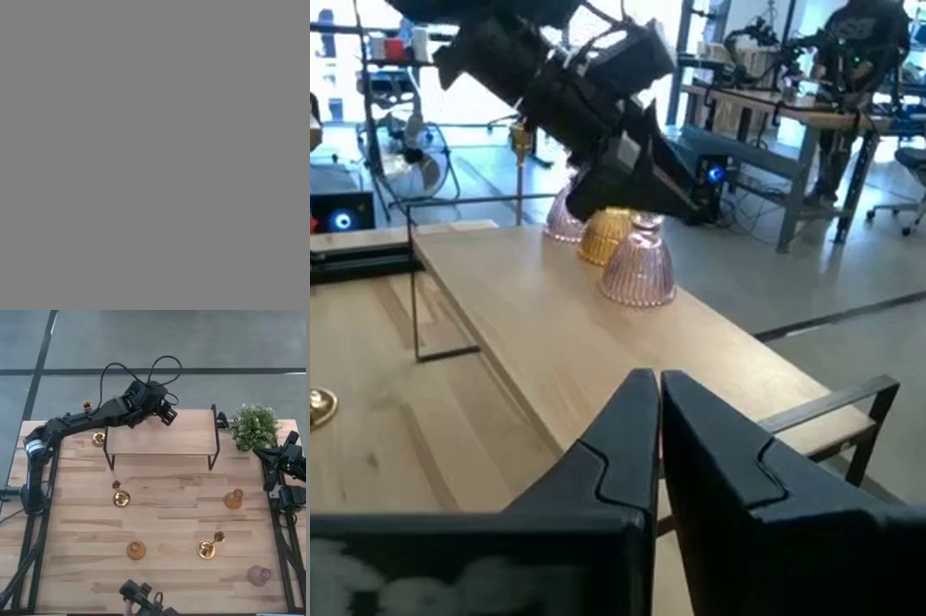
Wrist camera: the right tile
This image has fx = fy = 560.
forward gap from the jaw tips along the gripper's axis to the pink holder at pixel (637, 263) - 363 millimetres
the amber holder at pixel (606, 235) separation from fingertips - 430 millimetres
